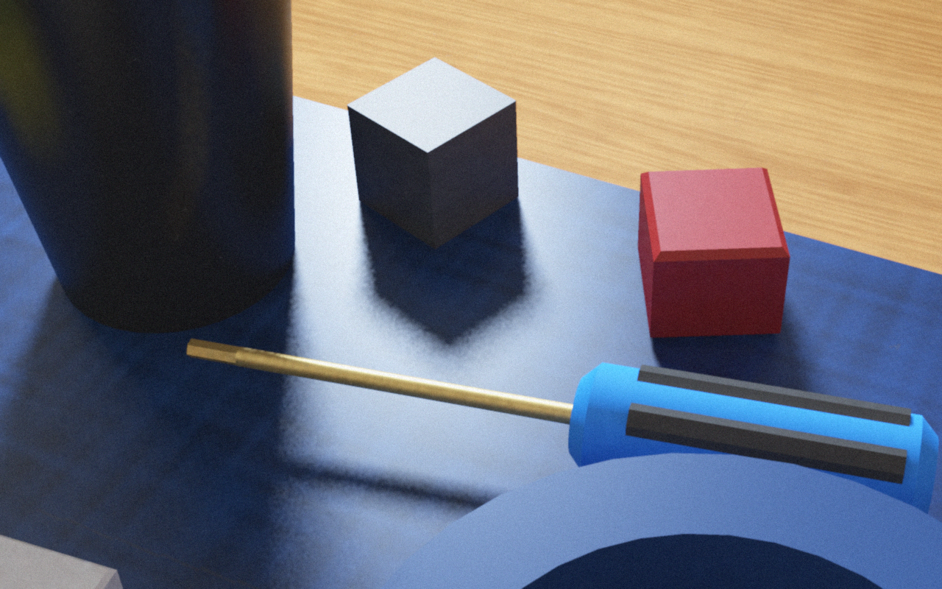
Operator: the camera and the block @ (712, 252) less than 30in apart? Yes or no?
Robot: yes
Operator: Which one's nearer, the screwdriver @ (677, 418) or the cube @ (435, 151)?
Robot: the screwdriver
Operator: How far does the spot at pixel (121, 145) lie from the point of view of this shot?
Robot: 9.9in
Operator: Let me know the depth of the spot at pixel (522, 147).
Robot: 56.3in
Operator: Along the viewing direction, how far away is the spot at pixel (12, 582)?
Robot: 8.0in
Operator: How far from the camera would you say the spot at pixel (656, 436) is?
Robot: 9.4in
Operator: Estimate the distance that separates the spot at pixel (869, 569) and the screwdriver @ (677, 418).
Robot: 1.7in
